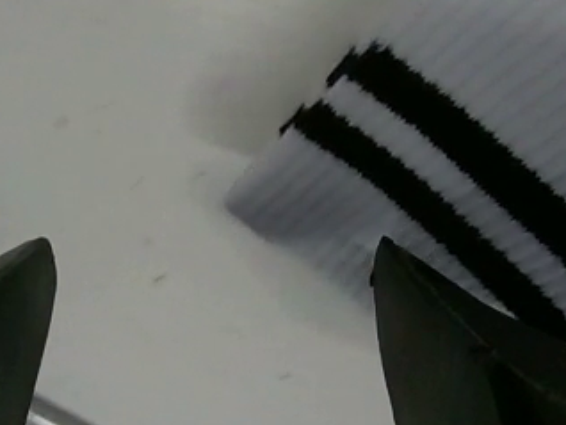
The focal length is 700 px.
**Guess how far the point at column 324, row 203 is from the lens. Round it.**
about 0.17 m

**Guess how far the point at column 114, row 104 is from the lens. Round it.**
about 0.18 m

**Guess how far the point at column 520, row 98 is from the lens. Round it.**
about 0.13 m

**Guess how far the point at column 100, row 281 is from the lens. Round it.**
about 0.23 m

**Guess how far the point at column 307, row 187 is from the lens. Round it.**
about 0.17 m

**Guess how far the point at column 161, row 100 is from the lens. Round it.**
about 0.17 m

